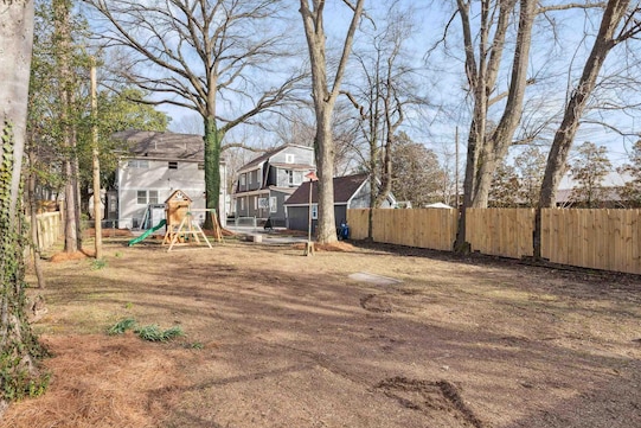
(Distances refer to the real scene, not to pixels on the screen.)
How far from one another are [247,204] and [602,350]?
3810 cm

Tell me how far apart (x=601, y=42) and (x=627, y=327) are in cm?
908

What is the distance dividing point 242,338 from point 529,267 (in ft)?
30.2

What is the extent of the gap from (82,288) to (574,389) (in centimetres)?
703

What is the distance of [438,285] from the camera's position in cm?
818

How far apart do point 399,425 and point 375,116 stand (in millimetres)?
21083

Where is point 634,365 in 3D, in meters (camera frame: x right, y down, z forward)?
(2.92, 1.42, 3.99)

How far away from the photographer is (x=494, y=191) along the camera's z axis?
26145 millimetres

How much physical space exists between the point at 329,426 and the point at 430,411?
29.9 inches

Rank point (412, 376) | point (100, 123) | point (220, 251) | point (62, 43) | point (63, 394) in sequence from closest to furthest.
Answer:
point (63, 394), point (412, 376), point (62, 43), point (100, 123), point (220, 251)

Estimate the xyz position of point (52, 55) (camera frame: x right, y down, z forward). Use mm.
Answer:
(-4879, -2891, 7234)

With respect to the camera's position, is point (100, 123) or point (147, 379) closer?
point (147, 379)

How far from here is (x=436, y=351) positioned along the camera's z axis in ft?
14.0

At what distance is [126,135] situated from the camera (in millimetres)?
27563

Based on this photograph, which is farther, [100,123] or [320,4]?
[320,4]

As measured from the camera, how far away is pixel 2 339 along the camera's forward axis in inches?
102

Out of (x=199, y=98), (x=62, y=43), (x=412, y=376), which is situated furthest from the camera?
(x=199, y=98)

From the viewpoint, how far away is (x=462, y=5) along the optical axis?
1367cm

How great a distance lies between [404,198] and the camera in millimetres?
32311

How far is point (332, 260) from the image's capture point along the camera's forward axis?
11.6 meters

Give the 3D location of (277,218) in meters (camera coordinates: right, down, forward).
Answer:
(-3.40, 0.38, 32.30)

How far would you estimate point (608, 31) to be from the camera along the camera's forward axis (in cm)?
1108

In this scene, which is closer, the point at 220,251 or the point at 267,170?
the point at 220,251
